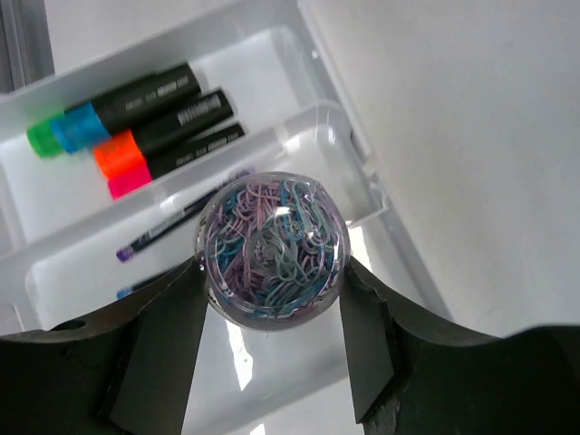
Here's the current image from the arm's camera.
From this vantage point, how far off is the spot at pixel [202, 186]? (Unit: mm) Number only. 260
Estimate, in the real 3D scene, the distance from the spot at pixel [212, 33] to the spot at pixel [373, 243]. (Unit: mm) Number only. 190
At what distance from the camera does the spot at pixel [279, 149] appear? (Unit: mm) Number only. 255
How far into the scene is the spot at pixel [430, 25], counting from the camera? (Unit: mm) Number only. 267
Distance of the spot at pixel [202, 186] relative to the spot at pixel [145, 391]? (Unit: mm) Number only. 194
Depth-wise, the spot at pixel [331, 117] or the spot at pixel [145, 391]: which comes first? spot at pixel [145, 391]
What distance separates the spot at pixel [430, 25] from the spot at pixel [331, 117]? (Unit: mm) Number only. 113
